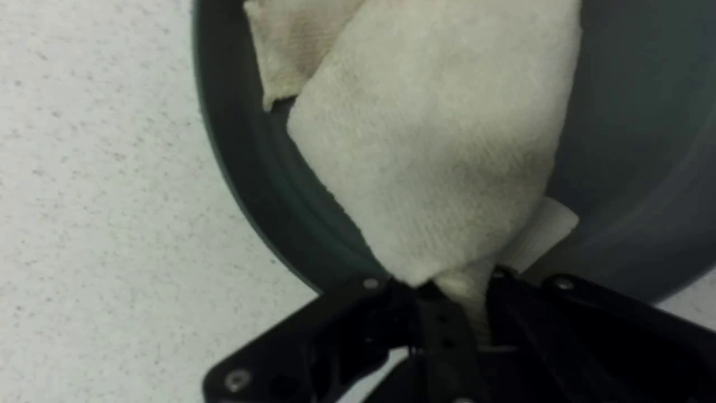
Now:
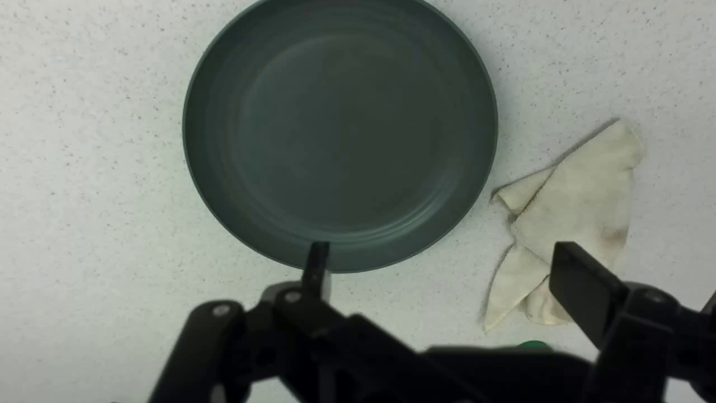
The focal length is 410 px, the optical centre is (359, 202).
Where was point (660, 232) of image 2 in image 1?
out of view
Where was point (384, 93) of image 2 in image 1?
out of view
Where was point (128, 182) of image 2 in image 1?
[33, 221]
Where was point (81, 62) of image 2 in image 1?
out of view
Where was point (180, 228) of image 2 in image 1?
[146, 295]
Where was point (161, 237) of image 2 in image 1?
[117, 317]
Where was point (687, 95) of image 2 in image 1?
out of view
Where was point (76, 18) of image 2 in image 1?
out of view
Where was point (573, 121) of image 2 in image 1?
out of view
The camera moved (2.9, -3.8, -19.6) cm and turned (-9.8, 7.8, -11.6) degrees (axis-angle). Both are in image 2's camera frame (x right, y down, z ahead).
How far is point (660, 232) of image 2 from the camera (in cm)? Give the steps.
Same point in image 1: out of view, so can't triangulate
Depth by eye ≈ 44.0 cm
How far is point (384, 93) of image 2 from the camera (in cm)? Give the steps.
Same point in image 1: out of view, so can't triangulate
Depth by eye ≈ 33.8 cm
